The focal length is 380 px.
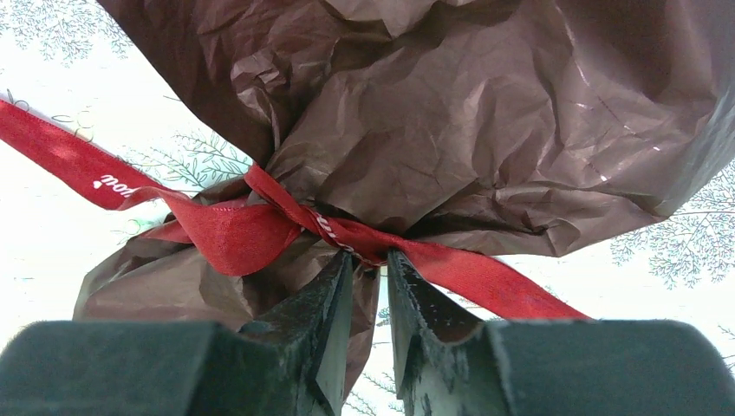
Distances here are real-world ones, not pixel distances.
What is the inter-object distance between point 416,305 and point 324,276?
0.034 meters

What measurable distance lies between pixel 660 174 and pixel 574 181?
0.028 meters

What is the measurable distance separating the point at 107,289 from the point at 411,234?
0.129 m

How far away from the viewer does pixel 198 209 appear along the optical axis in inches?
5.08

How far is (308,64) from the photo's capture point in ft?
0.467

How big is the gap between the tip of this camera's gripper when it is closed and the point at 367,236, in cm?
1.5

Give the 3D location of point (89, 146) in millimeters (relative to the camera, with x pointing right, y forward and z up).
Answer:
(-142, 187, 33)

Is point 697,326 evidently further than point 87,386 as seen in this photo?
Yes

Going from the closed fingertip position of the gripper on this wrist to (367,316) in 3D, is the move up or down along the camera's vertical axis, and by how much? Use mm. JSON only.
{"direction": "down", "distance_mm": 26}

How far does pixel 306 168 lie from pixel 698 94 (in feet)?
0.429

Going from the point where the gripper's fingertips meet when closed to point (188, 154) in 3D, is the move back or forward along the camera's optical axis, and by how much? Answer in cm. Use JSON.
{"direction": "forward", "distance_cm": 4.1}

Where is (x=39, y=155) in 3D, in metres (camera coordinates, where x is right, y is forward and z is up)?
(-0.164, 0.184, 0.028)

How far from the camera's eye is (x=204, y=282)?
6.20 inches

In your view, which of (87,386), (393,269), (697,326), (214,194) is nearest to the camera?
(87,386)

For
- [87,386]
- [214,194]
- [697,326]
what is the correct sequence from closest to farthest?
1. [87,386]
2. [214,194]
3. [697,326]

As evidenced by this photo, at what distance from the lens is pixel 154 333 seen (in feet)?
0.108

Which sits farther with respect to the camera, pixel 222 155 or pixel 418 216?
pixel 222 155

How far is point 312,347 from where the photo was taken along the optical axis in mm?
66

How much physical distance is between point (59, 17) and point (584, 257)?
29.7 centimetres

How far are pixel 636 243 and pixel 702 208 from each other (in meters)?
0.041

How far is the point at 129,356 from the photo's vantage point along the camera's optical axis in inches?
1.24

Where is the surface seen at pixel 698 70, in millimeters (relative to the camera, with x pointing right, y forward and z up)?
(102, 116, 44)

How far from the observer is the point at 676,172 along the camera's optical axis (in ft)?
0.413

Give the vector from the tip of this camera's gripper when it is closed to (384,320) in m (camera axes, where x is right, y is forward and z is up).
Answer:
(0.008, 0.049, -0.039)

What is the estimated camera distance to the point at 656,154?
12.3 cm

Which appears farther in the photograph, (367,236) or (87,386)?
(367,236)

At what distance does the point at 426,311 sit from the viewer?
3.27 inches
